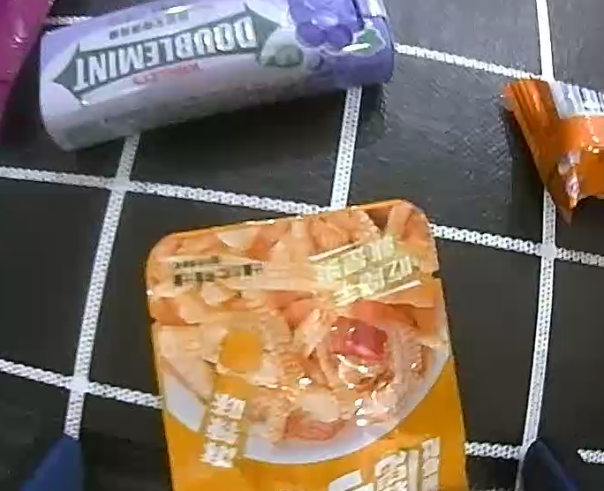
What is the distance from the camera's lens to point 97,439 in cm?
11.5

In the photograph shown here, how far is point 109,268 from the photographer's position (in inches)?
5.00

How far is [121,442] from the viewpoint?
0.378 feet

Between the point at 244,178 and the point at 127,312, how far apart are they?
43 millimetres

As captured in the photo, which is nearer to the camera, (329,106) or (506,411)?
(506,411)

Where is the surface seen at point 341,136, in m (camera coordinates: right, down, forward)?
(0.010, -0.028, 0.136)

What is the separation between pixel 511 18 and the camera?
14.8 centimetres

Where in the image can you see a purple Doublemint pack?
(213, 69)

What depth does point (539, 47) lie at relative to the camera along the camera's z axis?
14.5cm

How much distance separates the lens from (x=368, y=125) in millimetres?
137

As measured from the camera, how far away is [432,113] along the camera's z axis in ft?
0.453

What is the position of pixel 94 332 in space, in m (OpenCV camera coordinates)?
(-0.050, 0.020, 0.123)

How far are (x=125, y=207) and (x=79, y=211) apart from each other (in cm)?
1.3

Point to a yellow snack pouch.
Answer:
[312,411]

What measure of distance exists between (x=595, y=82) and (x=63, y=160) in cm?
15.5

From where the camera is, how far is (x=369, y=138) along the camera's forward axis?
136mm

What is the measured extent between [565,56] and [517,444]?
113 mm

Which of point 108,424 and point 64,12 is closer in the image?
point 108,424

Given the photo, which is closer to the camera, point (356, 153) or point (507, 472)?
point (507, 472)
